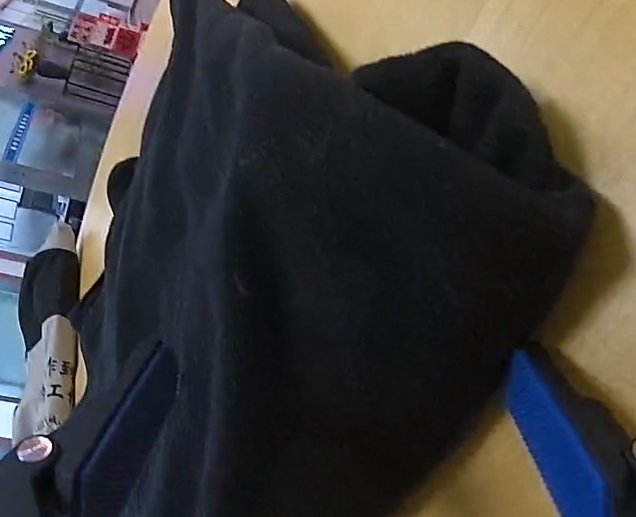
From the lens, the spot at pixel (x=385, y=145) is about 4.8 inches away.
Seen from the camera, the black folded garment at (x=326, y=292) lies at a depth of 5.3 inches.
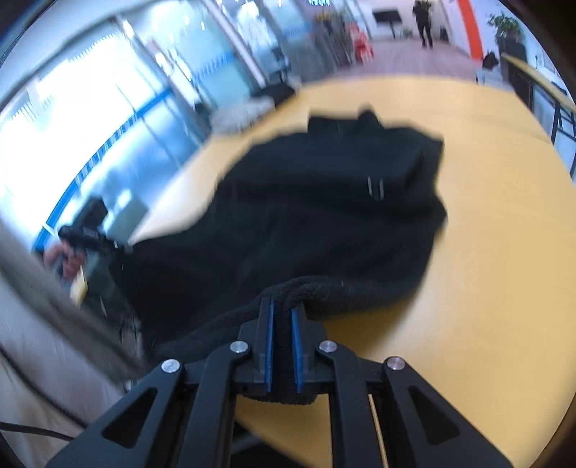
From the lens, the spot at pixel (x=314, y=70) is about 120.2 inches away.
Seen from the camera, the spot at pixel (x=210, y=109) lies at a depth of 99.8 inches.
